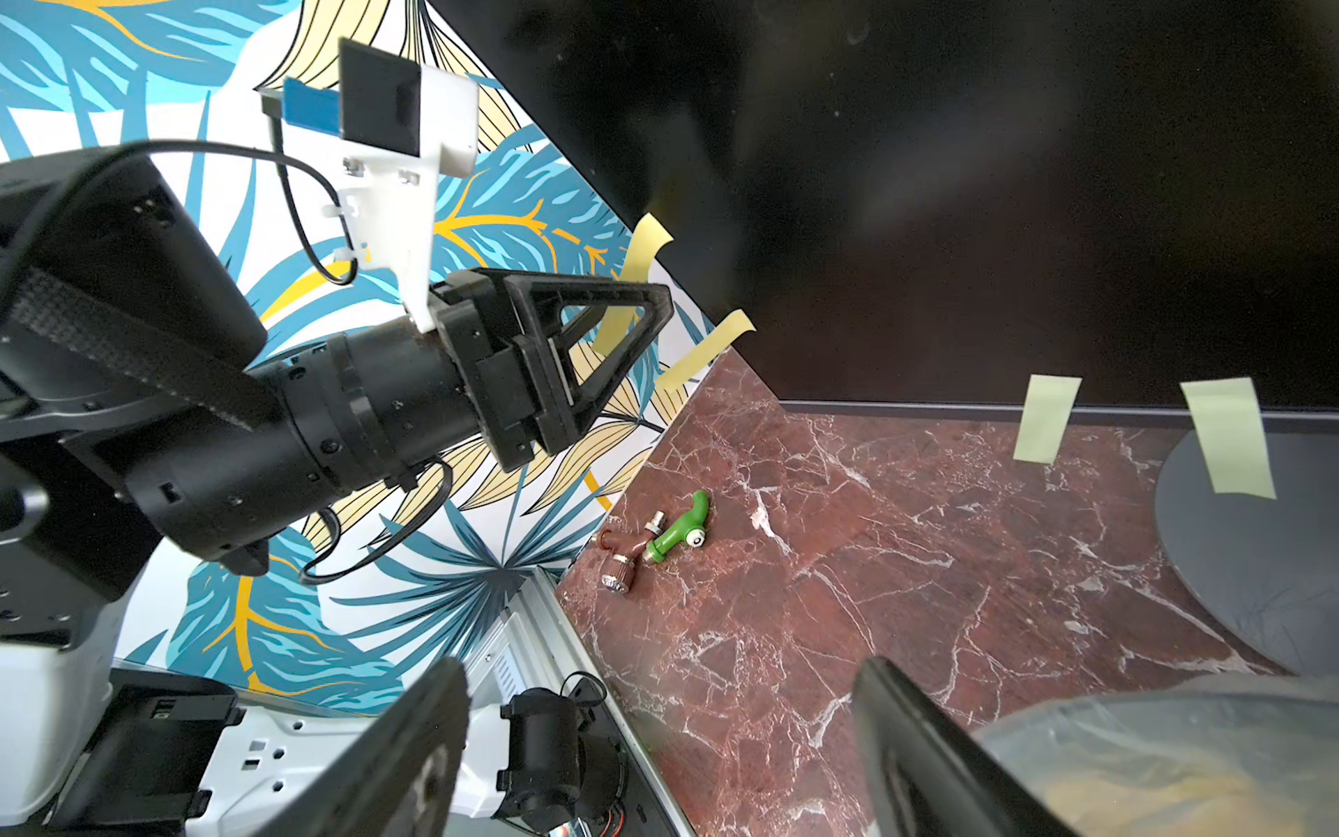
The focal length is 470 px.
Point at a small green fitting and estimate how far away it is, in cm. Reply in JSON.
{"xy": [690, 527], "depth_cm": 56.9}
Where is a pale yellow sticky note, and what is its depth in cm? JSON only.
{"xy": [1215, 423], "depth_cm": 21.0}
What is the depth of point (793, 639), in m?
0.450
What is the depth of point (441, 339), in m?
0.187
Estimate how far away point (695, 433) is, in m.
0.681
